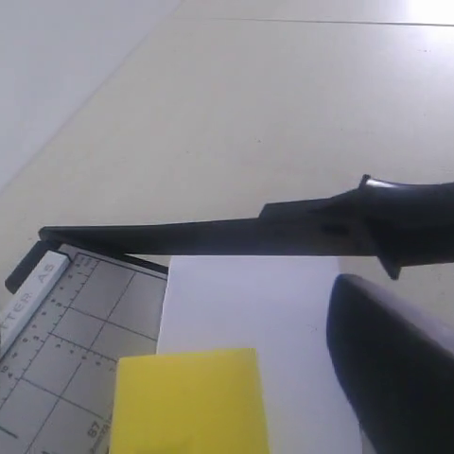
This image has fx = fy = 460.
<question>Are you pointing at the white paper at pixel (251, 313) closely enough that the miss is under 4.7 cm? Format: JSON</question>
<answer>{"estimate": false}</answer>
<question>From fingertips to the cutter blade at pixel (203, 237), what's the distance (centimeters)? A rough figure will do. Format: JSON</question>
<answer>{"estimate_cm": 15}</answer>
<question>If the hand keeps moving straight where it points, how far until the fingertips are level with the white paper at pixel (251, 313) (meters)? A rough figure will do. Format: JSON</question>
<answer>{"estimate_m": 0.13}</answer>
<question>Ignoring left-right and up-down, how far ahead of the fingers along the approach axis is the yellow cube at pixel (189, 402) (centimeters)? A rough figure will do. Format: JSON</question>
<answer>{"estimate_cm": 5}</answer>
